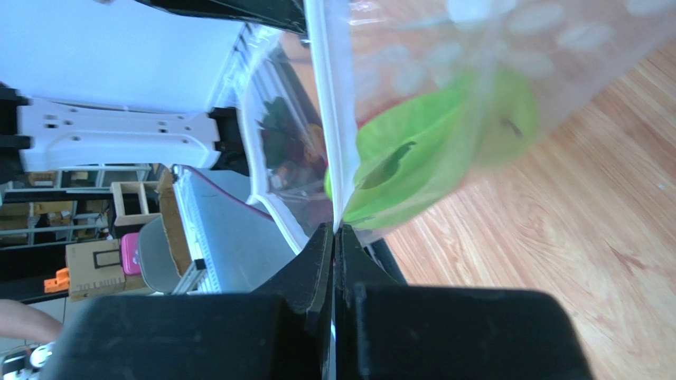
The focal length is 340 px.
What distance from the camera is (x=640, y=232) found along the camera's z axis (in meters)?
0.25

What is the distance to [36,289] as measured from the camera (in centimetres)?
272.4

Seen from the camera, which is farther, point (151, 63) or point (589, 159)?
point (151, 63)

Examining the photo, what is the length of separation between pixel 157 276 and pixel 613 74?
5.075ft

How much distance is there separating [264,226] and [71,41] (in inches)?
18.15

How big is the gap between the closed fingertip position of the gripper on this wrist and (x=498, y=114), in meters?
0.24

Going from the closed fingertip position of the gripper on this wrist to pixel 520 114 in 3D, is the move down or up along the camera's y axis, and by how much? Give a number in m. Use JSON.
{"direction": "up", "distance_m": 0.085}

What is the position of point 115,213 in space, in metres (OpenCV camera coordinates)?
(-2.333, 0.264, 3.610)

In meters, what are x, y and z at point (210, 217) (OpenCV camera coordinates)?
(-0.310, 0.073, 0.857)

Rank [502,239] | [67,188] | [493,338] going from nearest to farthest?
[493,338] < [502,239] < [67,188]

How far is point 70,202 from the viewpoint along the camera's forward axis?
369.6 centimetres

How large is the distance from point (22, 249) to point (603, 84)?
446.8 centimetres

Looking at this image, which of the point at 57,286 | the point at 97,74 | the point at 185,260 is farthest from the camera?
the point at 57,286

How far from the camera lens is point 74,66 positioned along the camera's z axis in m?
0.61

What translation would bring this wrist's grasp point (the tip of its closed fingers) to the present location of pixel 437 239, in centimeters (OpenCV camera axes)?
(11.7, 4.0, 23.4)

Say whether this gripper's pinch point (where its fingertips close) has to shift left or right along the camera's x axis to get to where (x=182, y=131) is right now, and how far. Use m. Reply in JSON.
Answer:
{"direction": "left", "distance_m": 0.190}

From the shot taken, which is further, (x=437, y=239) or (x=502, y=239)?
(x=437, y=239)

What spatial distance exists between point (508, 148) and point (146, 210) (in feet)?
13.80

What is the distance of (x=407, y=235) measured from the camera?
412mm

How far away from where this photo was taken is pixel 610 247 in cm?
26.7

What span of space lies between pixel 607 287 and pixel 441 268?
14.8 centimetres

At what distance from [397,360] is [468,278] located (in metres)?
0.36

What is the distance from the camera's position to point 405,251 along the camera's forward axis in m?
0.41

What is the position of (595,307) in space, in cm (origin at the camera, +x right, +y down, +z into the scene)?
(21.5, 9.7, 27.6)

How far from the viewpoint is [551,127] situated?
0.30 m

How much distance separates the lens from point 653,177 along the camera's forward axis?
24.8 cm
